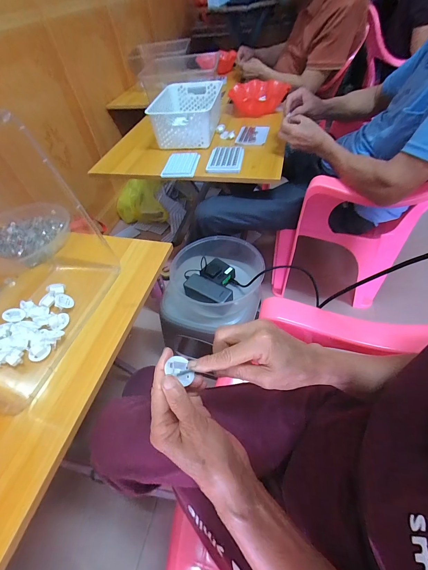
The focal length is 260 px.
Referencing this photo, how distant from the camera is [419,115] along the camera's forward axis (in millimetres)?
565

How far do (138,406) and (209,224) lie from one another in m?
0.57

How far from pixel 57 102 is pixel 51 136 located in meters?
0.14

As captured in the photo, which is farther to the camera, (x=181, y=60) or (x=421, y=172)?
(x=181, y=60)

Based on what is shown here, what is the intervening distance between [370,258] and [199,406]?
32.45 inches

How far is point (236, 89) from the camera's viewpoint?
106.5 centimetres

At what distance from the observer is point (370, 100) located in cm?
86.1

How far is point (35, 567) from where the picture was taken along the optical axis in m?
0.66

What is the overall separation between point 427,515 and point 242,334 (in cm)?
18.4

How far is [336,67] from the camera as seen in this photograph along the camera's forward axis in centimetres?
108.4

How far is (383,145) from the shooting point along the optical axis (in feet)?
2.17

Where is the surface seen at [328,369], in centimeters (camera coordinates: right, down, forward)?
(12.2, 9.0, 28.0)

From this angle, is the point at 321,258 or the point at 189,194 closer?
the point at 321,258

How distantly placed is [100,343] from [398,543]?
1.400 ft

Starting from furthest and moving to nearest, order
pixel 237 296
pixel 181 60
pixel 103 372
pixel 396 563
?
pixel 181 60 → pixel 237 296 → pixel 103 372 → pixel 396 563

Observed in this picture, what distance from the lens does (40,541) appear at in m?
0.71

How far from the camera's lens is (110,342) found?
45.1 cm

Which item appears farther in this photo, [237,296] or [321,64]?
[321,64]

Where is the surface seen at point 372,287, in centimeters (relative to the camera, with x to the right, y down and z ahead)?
(60.2, 1.1, 100.2)

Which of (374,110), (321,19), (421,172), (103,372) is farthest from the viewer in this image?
(321,19)

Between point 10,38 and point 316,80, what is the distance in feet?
3.69

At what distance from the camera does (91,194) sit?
1.38m

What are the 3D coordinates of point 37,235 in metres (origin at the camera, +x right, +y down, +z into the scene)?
(-0.425, -0.121, 0.637)
